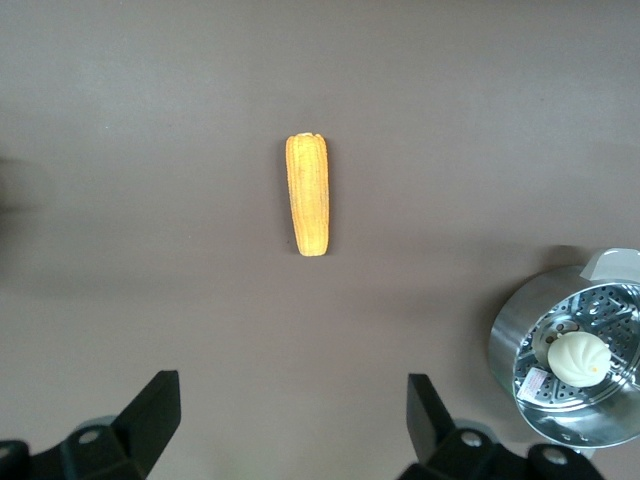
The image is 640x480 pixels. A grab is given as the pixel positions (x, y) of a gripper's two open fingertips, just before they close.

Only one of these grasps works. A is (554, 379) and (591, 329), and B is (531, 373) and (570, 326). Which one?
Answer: A

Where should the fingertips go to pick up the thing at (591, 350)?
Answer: [[557, 380], [598, 333]]

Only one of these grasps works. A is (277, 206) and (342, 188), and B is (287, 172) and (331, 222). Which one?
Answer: A

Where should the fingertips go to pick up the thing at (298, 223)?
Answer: [[282, 196], [335, 194]]

